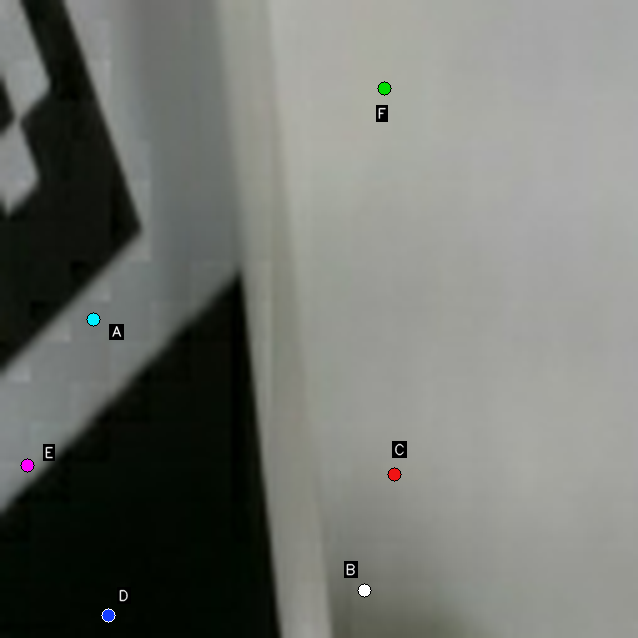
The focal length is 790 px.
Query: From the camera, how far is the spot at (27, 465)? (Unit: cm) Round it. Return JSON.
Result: {"value_cm": 13}
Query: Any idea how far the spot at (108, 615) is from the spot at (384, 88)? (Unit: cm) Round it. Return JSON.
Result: {"value_cm": 7}
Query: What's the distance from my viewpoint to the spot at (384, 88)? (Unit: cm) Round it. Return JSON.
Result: {"value_cm": 12}
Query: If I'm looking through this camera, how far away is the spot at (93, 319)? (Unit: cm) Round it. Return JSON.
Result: {"value_cm": 13}
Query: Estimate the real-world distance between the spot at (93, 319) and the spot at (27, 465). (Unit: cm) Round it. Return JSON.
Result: {"value_cm": 2}
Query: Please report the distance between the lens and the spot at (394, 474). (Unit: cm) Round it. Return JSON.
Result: {"value_cm": 13}
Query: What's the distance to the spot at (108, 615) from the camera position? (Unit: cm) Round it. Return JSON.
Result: {"value_cm": 13}
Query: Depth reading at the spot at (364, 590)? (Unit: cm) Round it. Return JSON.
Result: {"value_cm": 14}
